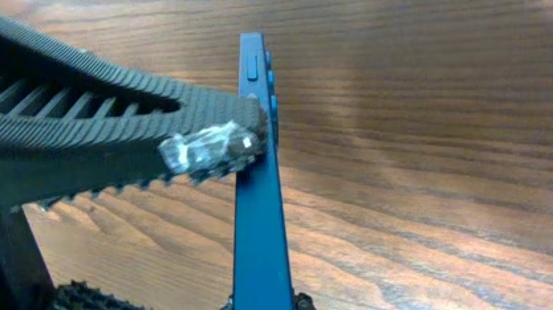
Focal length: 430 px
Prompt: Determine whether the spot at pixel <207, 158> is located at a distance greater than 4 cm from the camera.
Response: Yes.

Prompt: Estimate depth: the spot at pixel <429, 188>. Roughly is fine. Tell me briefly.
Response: About 23 cm from the camera.

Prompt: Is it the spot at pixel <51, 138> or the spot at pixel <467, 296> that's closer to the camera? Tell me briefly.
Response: Closer: the spot at pixel <51, 138>

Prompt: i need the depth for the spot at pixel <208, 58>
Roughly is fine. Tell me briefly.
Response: 33 cm or so.

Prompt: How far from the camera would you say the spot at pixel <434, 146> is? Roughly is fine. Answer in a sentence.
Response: The spot at pixel <434, 146> sits about 23 cm away.

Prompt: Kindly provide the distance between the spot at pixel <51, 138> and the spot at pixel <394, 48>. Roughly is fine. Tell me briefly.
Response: Roughly 23 cm in a straight line.

